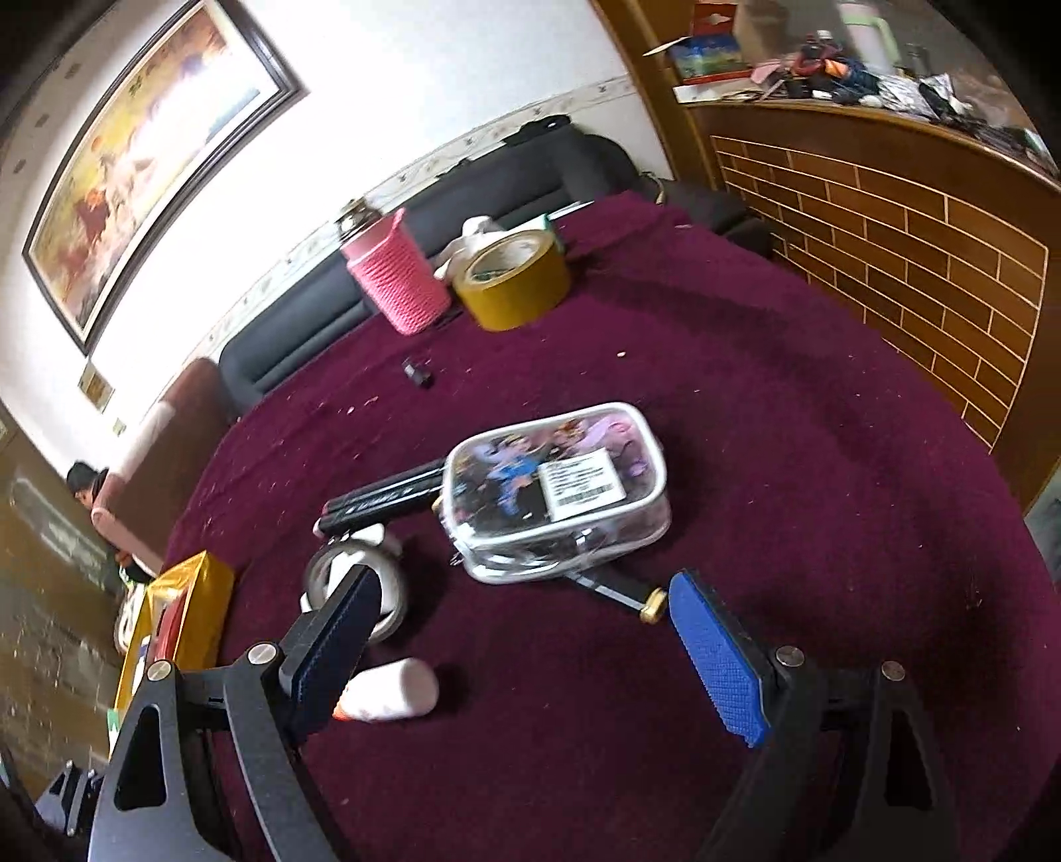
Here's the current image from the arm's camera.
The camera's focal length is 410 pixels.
> How wide is the pouch at (557,491) where the fingers would close on it? [cm] Round it.
10 centimetres
> Work out how far the bottle at (392,693) is from the camera's viewpoint. [cm] Round it.
15 centimetres
> What is the Euclidean distance between the pouch at (557,491) and the bottle at (392,693)? [cm] Round it.
12 centimetres
